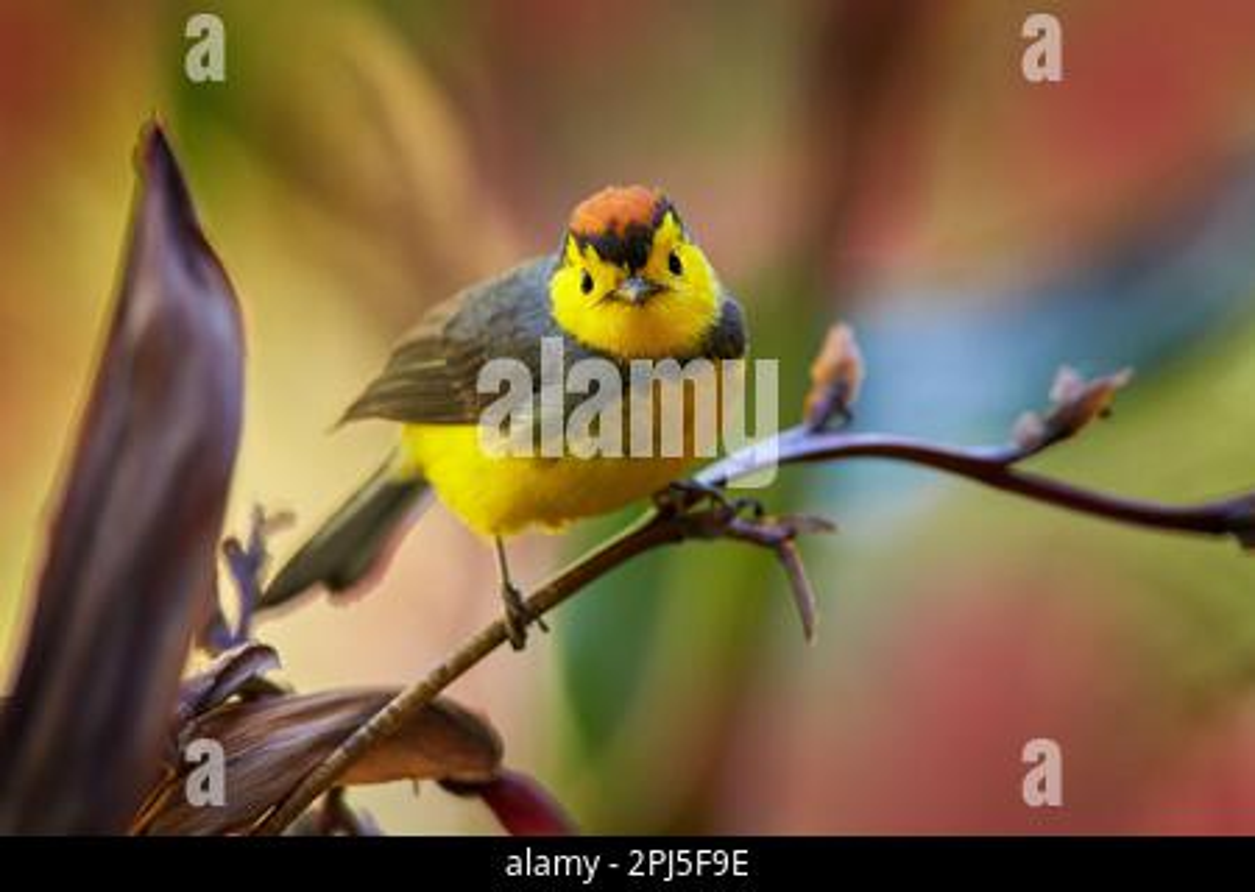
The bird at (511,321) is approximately 0.054 meters in width.
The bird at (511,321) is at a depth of 0.457 meters.
